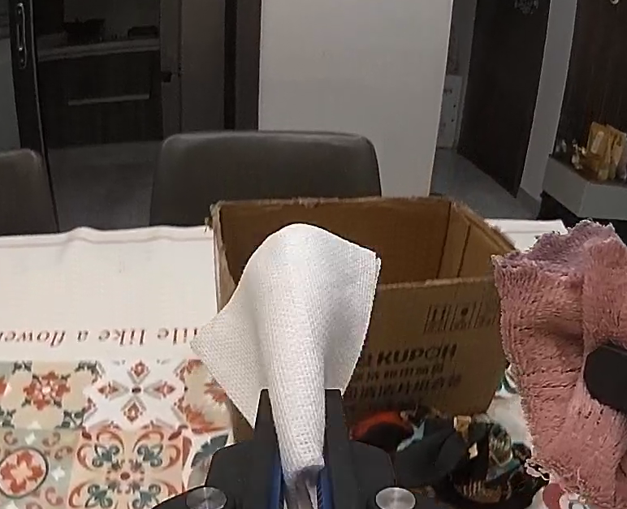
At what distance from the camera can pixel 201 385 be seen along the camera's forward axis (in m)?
0.439

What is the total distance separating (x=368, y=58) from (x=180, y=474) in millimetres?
1352

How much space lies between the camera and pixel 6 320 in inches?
19.44

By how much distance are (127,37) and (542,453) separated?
3.513 meters

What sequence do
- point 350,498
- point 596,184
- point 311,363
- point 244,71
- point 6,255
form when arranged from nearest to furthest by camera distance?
point 350,498 < point 311,363 < point 6,255 < point 244,71 < point 596,184

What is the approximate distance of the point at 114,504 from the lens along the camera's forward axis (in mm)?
314

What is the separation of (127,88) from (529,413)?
3413 millimetres

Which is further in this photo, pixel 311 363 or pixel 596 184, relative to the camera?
pixel 596 184

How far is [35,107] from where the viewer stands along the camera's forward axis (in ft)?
4.545

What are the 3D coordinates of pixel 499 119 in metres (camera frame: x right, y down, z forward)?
(1.258, -0.917, 3.131)

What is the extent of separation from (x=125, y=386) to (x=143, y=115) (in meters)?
3.107

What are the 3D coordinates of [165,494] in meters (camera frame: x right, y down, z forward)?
(-0.110, 0.178, 0.329)

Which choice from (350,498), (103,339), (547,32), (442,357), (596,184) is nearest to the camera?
(350,498)

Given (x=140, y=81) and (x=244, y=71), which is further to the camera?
(x=140, y=81)

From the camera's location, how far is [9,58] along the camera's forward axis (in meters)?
1.314

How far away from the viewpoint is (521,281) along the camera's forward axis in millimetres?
169

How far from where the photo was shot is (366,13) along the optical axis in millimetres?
1362

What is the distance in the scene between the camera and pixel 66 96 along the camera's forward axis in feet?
9.867

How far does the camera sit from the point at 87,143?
125.23 inches

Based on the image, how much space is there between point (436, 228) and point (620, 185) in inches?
90.66

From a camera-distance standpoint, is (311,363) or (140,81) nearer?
(311,363)

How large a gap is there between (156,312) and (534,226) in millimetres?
627

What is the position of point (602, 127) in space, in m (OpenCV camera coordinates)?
(1.515, -0.678, 2.254)
